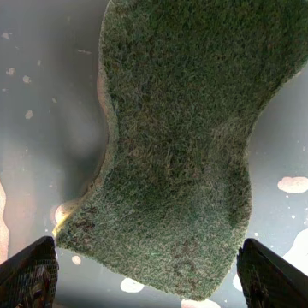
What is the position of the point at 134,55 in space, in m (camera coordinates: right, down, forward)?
(-0.006, -0.030, 0.085)

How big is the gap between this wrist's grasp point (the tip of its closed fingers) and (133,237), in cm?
0.8

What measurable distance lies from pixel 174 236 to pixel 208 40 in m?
0.07

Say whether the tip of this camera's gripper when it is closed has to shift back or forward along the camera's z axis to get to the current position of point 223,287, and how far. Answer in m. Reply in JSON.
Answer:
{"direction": "forward", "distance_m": 0.044}

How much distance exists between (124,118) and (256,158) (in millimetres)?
60

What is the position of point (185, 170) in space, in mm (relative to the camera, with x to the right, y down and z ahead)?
(11, 6, 95)

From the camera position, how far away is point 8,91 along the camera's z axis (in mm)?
107

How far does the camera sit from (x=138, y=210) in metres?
0.10

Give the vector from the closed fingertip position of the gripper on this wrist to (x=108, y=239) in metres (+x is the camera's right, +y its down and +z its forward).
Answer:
(-0.014, -0.002, 0.006)

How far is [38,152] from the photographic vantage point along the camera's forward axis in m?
0.12

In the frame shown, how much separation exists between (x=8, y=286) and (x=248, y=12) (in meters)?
0.10

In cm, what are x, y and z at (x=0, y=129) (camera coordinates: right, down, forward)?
(-6.2, -1.0, 11.1)

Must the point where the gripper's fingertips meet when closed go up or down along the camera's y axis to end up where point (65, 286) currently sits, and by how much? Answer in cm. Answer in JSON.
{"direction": "down", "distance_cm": 3.1}

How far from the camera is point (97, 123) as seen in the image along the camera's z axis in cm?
11.2

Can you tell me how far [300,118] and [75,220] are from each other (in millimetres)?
97

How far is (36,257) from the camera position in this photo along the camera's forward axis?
0.258 feet

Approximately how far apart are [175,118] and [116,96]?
2.1cm

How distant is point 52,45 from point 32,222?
76 millimetres

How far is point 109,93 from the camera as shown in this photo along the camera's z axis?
9.2 cm

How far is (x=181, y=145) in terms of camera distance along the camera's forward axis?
0.304 ft

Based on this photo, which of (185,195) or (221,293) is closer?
(185,195)

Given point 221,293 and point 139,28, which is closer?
point 139,28

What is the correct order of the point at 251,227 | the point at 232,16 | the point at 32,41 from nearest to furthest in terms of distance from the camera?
1. the point at 232,16
2. the point at 32,41
3. the point at 251,227

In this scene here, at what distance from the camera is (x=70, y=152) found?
0.12 metres

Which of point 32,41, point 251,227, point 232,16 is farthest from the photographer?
point 251,227

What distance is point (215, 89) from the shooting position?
0.09 meters
